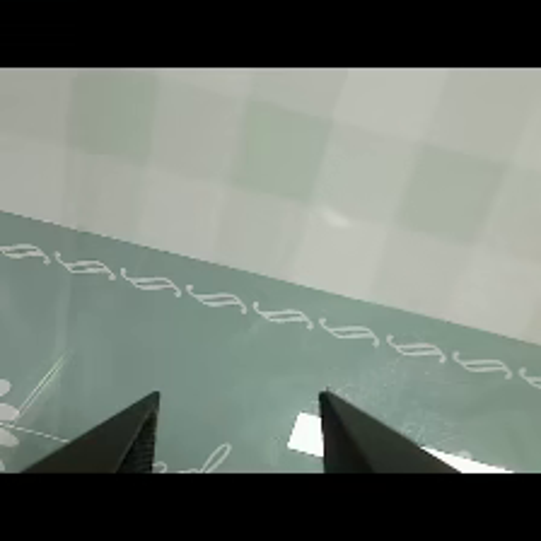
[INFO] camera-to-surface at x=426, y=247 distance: 26.5 centimetres
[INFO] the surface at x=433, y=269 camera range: 26.9 centimetres
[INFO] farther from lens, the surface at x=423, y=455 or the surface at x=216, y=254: the surface at x=216, y=254
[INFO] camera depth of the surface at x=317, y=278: 27.7 centimetres
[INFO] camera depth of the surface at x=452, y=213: 25.7 centimetres
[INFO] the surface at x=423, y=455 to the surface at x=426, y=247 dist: 14.5 centimetres
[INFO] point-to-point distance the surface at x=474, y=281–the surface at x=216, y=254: 12.6 centimetres
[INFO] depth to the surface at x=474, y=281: 26.9 centimetres
